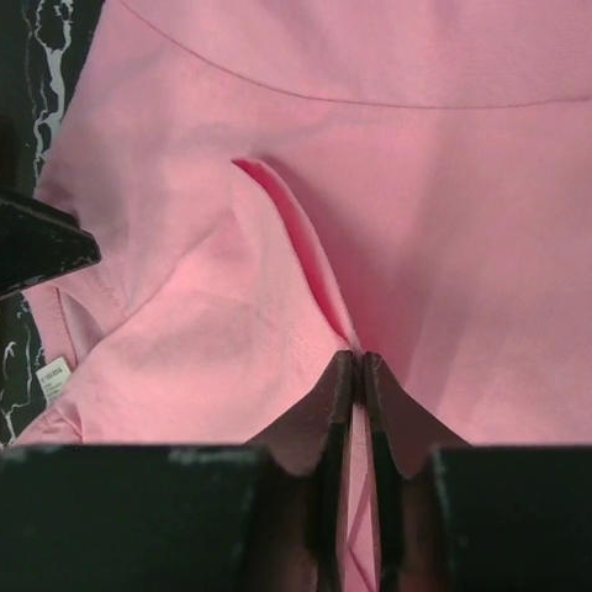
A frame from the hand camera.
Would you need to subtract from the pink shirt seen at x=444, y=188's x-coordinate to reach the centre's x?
yes
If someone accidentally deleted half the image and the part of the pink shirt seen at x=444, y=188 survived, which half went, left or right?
left
